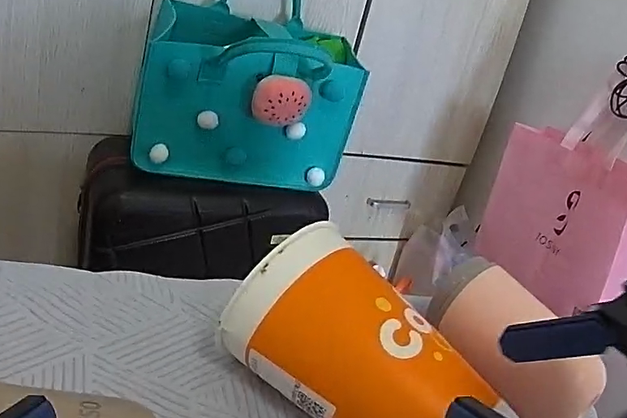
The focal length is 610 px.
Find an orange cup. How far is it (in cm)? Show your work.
Position in the image: (311, 321)
Endpoints: (304, 412), (409, 307)
Size in the image = √((409 - 304)² + (412 - 307)²) = 148 px
Physical size ≈ 6.9 cm
Depth = focal length · physical size / size in the image = 610 · 6.9 / 148 = 28.4 cm
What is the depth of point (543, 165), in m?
0.91
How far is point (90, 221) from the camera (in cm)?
81.8
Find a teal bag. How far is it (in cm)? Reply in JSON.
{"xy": [238, 101], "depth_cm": 75.5}
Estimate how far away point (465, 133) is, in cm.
115.8
